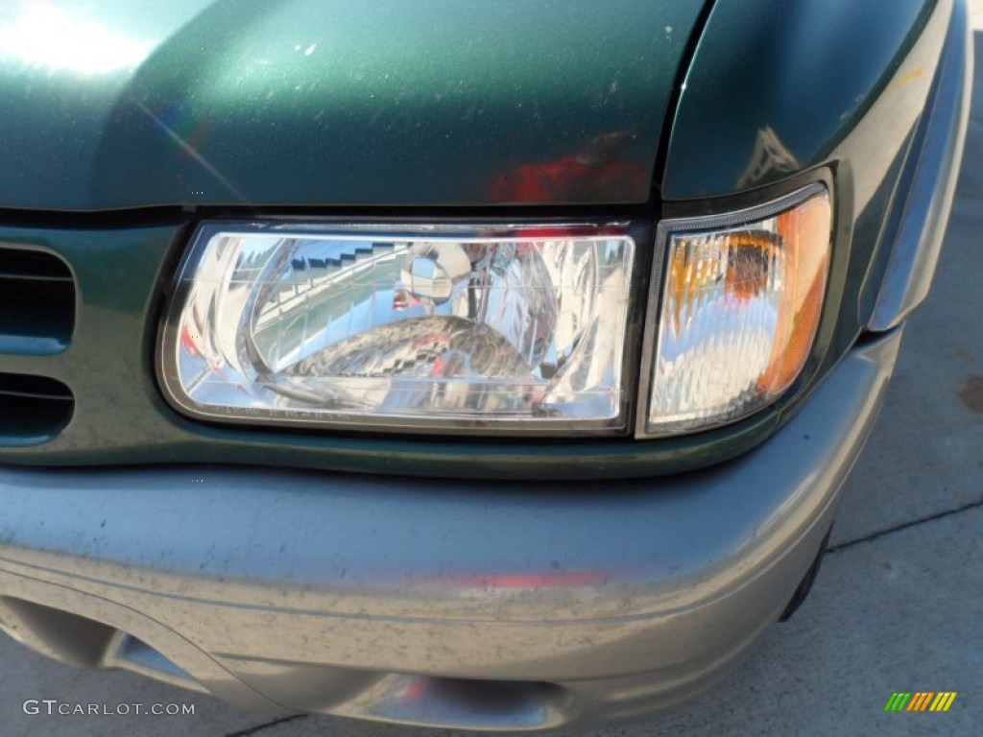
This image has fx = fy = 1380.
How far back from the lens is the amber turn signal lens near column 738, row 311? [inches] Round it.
Approximately 43 in.
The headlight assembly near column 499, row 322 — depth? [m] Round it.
1.11 m or so.
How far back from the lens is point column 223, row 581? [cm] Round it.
Point column 223, row 581 sits about 112 cm away.
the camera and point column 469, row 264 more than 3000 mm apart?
Nope
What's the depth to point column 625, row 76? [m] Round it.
1.06 m or so.
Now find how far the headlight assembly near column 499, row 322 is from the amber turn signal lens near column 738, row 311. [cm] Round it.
Close to 19 cm.
